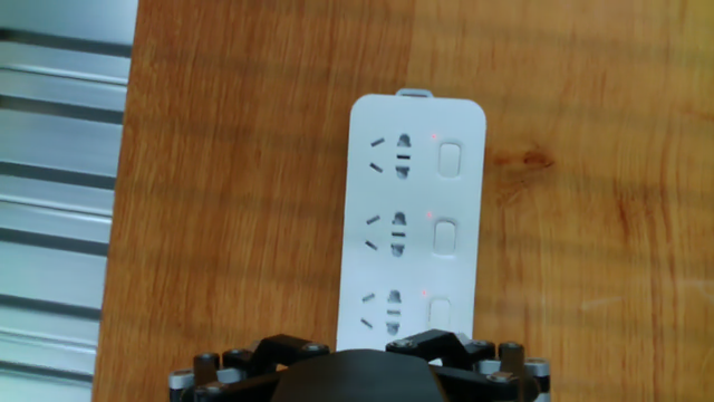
> How far from the camera would you say pixel (98, 318) is? Reply in plain English.
In camera coordinates, pixel (98, 318) has a depth of 30.7 cm.
> What's the distance from my viewpoint to the power strip at (385, 190)? Reply in plain English.
Looking through the camera, the power strip at (385, 190) is about 27.3 cm away.
> Check whether the distance from the camera to pixel (315, 288) exceeds 70 cm. Reply YES or NO.
NO
> Give an estimate of the distance between the power strip at (385, 190) and pixel (249, 198). Reply in plain English.
Between the power strip at (385, 190) and pixel (249, 198), the distance is 8.6 cm.
> Distance of pixel (301, 142) from the lens? Reply in plain English.
Pixel (301, 142) lies at roughly 30.1 cm from the camera.
> Could you estimate how far pixel (662, 70) is from the camera? Reply in plain English.
Pixel (662, 70) is at a depth of 29.6 cm.
> Estimate the distance between the camera and pixel (325, 101). Reply in plain English.
Pixel (325, 101) lies at roughly 30.0 cm from the camera.
